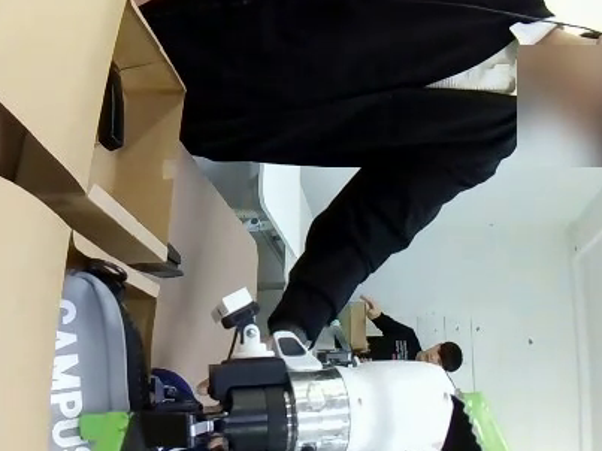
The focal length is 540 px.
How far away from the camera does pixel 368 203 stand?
33.87 inches

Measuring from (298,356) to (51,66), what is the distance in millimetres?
328

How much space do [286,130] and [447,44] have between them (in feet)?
0.94

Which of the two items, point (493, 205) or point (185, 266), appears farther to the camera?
point (493, 205)

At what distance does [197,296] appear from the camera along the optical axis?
3.005ft

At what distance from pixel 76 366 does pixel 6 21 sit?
282mm

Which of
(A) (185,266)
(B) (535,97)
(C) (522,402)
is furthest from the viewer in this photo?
(C) (522,402)

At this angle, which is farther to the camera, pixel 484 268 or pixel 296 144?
pixel 484 268

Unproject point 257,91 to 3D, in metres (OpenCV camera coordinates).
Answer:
(-0.064, -0.206, 0.813)

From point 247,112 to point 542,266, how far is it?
3.29 meters

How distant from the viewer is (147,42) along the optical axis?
23.04 inches

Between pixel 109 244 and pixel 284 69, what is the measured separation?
1.311ft

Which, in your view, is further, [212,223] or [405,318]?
[405,318]

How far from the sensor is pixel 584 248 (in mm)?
3409

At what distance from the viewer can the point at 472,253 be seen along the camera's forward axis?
3688 millimetres

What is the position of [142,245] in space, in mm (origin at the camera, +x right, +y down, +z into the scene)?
(-159, 19, 529)

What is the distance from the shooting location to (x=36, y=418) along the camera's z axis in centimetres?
33.5

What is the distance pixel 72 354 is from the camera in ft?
1.38

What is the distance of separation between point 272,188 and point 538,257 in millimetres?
2679

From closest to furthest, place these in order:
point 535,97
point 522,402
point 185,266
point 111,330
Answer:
point 111,330 → point 535,97 → point 185,266 → point 522,402

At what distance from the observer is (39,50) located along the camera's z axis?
0.34m

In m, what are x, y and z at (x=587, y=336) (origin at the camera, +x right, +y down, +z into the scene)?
(1.993, 0.724, 3.336)

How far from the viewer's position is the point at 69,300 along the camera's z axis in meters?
0.42
